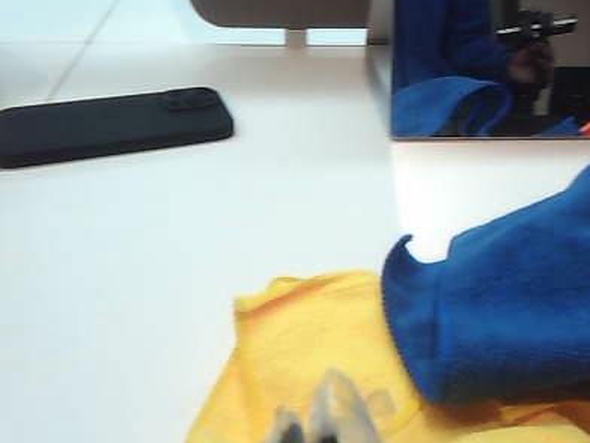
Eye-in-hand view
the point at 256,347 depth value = 295 mm.
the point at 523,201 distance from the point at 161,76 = 346 mm.
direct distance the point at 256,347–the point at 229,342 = 44 mm.
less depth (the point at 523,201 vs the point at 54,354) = The point at 54,354.
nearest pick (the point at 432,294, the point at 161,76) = The point at 432,294.
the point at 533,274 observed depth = 279 mm.
